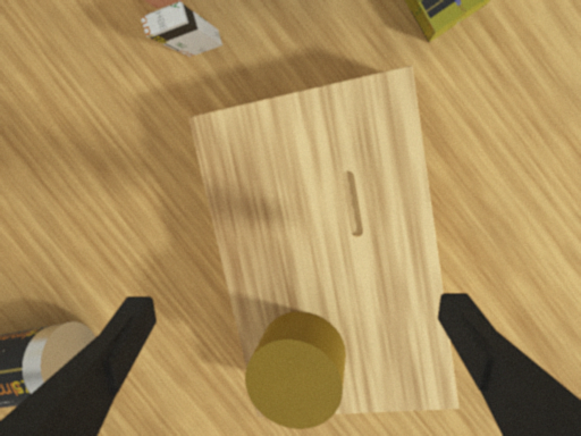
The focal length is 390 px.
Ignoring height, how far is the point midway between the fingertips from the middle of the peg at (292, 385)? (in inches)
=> Around 2.4 inches.
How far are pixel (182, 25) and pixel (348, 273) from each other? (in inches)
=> Around 6.1 inches.
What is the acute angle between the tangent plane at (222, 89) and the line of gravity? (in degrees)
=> Around 90°.
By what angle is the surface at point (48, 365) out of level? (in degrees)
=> Around 90°.
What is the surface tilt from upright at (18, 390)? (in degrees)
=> Around 81°.
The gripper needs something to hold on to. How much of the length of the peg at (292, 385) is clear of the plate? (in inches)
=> Around 1.3 inches.
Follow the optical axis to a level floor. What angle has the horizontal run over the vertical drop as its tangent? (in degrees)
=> Around 16°.
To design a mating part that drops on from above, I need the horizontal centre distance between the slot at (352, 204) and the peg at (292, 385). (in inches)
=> Around 3.6 inches.
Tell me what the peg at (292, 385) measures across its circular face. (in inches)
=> Around 2.0 inches.
